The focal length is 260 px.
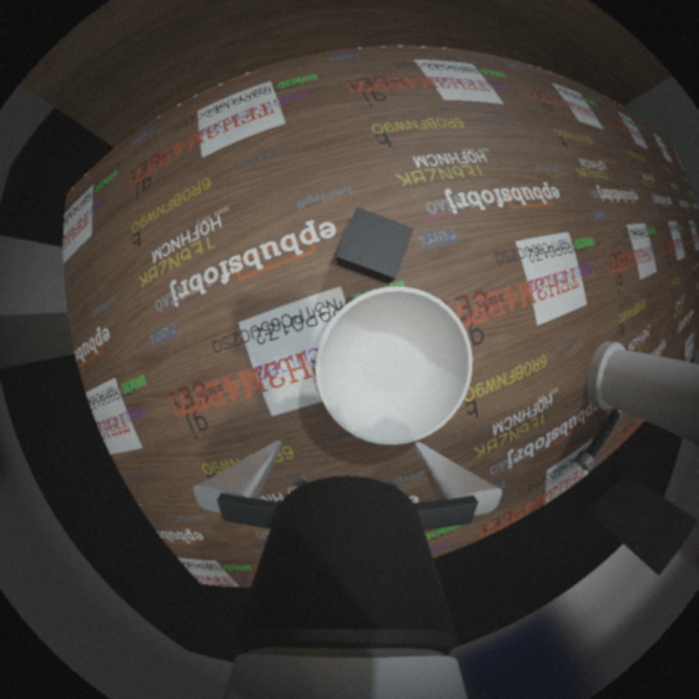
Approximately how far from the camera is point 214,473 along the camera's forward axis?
0.775 ft

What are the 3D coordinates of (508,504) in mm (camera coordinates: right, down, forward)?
(202, 198, 252)

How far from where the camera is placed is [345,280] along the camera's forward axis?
218 mm

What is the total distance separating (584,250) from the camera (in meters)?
0.22

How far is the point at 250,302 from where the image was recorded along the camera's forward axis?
0.715 ft

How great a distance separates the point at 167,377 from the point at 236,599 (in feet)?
8.50

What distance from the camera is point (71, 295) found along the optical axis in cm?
20.8

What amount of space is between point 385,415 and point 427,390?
1.69 inches

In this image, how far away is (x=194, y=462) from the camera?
0.770 ft

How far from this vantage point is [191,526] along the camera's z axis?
0.25 metres

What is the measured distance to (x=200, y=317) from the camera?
21.8cm

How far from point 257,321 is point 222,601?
282.2 centimetres

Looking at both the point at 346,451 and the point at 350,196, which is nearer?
the point at 350,196

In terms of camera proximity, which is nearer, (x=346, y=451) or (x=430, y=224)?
(x=430, y=224)

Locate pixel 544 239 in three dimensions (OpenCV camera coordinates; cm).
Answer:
(21.4, -12.1, 21.6)

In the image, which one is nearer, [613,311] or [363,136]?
[363,136]

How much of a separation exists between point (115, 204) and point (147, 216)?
77mm
